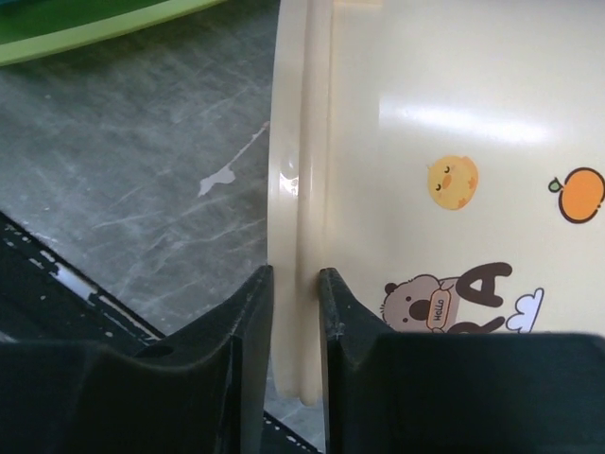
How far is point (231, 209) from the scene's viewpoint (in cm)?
34.6

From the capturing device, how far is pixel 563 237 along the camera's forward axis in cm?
17.2

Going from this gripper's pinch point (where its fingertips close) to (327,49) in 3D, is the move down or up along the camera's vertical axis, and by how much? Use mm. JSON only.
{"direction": "up", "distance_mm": 84}

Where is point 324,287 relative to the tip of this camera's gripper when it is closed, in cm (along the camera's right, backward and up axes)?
(0.8, 2.9, 0.0)

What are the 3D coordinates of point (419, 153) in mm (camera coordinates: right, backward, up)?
(45, -157, 28)

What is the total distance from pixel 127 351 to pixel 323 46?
28.5cm

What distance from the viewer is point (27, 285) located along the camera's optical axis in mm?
303

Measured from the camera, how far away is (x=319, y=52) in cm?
15.1

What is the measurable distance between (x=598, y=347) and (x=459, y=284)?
0.14 m

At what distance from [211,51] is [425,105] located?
22.7 centimetres

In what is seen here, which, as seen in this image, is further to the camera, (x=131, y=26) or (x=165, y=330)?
(x=165, y=330)

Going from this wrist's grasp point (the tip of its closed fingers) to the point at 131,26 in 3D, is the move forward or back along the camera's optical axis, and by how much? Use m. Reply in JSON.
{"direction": "forward", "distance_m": 0.087}

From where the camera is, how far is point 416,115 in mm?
159

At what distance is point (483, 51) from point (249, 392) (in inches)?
6.39

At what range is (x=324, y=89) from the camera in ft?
0.49

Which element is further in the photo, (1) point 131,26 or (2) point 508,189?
(1) point 131,26

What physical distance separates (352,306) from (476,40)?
135 millimetres

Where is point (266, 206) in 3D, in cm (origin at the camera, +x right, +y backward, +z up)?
(-3.1, -35.6, 1.7)

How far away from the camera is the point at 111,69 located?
307 millimetres

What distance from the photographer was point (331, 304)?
10.4cm

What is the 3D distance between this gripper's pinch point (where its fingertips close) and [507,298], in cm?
9.0

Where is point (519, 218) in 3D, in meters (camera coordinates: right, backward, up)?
(0.089, -0.166, 0.003)

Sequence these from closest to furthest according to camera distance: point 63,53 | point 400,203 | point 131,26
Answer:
1. point 400,203
2. point 131,26
3. point 63,53

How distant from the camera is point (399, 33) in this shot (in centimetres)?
16.3

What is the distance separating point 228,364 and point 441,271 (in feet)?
0.37

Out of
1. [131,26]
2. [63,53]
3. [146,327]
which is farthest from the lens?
[146,327]
